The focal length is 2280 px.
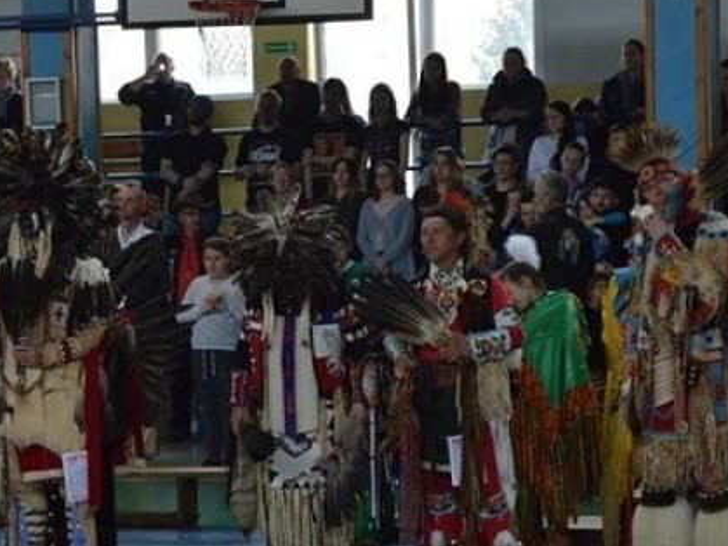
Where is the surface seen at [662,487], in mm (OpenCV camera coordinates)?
(1079, 775, 8227)

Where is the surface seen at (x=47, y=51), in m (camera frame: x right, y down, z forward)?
(-1.86, -1.30, 13.39)

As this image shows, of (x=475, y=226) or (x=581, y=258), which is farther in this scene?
(x=581, y=258)

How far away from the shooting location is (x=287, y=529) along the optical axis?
29.2 ft

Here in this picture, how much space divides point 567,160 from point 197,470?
157 inches

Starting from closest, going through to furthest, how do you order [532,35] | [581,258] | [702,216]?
[702,216], [581,258], [532,35]

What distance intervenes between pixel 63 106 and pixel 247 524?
484 cm

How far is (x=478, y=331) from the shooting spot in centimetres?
868

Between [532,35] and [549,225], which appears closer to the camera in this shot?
[549,225]

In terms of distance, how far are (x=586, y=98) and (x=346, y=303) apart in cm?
829

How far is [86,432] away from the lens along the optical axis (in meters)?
8.84

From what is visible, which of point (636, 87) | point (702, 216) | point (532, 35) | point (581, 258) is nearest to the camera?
point (702, 216)

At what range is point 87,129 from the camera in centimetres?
1354

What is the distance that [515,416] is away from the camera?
31.2 ft

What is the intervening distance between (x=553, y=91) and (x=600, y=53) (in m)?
0.48

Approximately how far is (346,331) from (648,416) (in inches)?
51.1

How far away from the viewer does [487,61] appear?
1895 cm

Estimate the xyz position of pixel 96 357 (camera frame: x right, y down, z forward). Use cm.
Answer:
(-105, 33, 894)

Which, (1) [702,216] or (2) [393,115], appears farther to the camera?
(2) [393,115]

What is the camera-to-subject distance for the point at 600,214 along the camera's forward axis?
12.9 m

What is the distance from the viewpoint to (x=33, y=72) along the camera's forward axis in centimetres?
1339

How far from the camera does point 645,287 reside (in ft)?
27.4

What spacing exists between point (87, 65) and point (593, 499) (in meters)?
4.60
